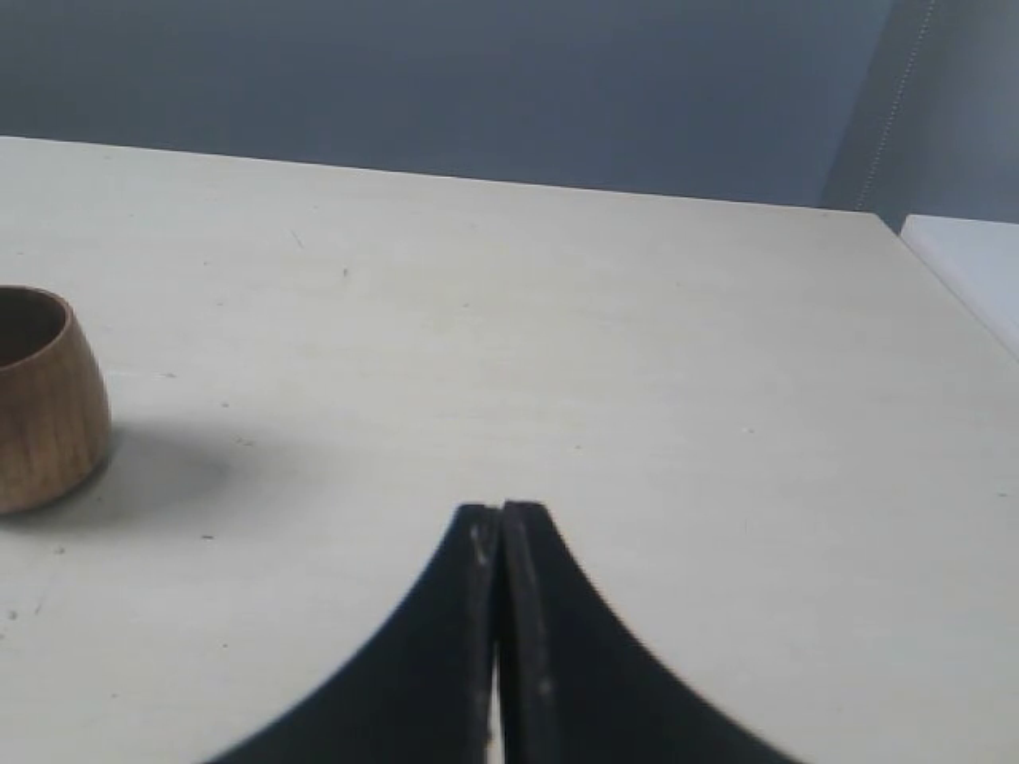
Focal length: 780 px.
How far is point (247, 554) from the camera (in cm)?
32.5
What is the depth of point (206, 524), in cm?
33.5
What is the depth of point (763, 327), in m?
0.518
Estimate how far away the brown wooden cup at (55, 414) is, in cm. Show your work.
Physical size ≈ 8.5 cm
Edge pixels: (55, 295), (55, 500)
Size in the image = 500 - 295 = 205 px
Depth = focal length · physical size / size in the image = 780 · 8.5 / 205 = 32.3 cm
